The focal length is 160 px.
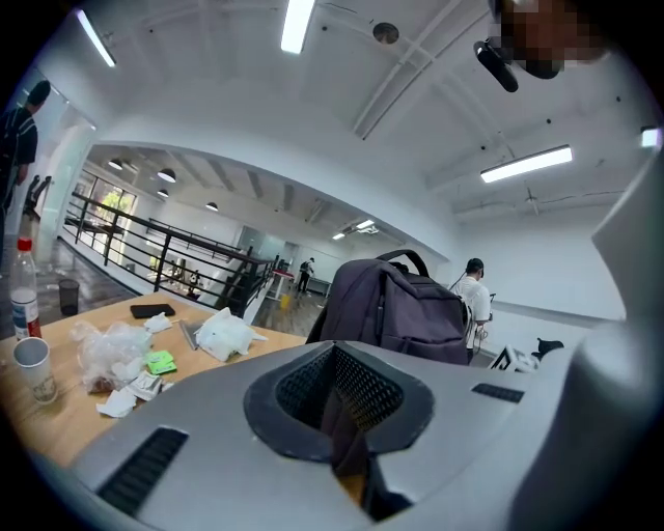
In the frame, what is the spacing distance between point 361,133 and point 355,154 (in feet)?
1.332

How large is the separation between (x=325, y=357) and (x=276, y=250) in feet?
17.240

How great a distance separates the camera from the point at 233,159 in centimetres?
169.2

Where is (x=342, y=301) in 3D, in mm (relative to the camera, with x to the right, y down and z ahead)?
(14, 53, 226)

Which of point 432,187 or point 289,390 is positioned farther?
point 432,187

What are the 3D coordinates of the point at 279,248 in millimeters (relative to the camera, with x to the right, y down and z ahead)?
(-1768, -559, 5001)

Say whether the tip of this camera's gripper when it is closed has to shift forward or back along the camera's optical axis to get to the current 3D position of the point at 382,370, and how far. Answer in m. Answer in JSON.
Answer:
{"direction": "back", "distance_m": 0.044}

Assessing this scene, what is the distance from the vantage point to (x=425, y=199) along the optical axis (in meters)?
2.644

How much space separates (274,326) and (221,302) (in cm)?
96.3

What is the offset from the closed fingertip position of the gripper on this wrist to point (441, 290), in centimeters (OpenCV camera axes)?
(23.5, 0.4, 20.0)

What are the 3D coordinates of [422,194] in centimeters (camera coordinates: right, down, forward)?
(170.6, -135.6, 261.4)

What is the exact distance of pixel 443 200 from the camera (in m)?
2.804

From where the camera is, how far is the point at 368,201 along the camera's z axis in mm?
2311

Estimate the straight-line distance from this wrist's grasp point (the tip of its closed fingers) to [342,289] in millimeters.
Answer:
133

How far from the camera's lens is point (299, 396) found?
0.066 metres

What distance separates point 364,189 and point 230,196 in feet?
14.808

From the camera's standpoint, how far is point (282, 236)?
16.399ft

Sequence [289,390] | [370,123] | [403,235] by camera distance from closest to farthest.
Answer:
1. [289,390]
2. [370,123]
3. [403,235]

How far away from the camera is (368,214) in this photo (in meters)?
2.351

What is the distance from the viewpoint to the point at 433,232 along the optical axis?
274.1cm

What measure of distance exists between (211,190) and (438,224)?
652.7 centimetres

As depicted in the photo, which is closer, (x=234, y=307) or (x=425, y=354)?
(x=425, y=354)

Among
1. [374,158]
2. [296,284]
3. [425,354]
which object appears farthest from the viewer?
[296,284]

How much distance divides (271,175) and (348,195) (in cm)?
114.4

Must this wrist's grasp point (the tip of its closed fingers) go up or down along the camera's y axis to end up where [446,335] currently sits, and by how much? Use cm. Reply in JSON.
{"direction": "down", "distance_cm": 7.5}

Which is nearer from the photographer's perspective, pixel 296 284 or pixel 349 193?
pixel 349 193

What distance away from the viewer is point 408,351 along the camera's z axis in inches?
6.83
